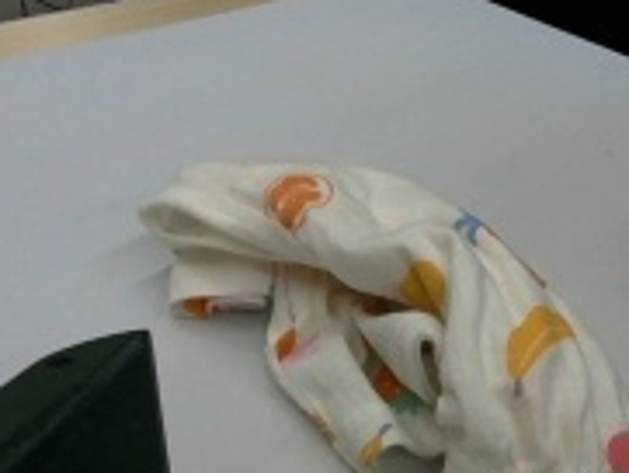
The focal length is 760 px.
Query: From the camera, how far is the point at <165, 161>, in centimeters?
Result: ~40.3 centimeters.
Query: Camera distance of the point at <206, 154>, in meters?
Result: ~0.409 meters.
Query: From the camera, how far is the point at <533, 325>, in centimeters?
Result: ~21.3 centimeters.
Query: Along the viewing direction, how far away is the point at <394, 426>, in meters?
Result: ~0.222 meters.
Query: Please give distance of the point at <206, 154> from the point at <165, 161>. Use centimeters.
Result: ~2.1 centimeters.
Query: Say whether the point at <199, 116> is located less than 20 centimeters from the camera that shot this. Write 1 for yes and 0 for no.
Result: 0
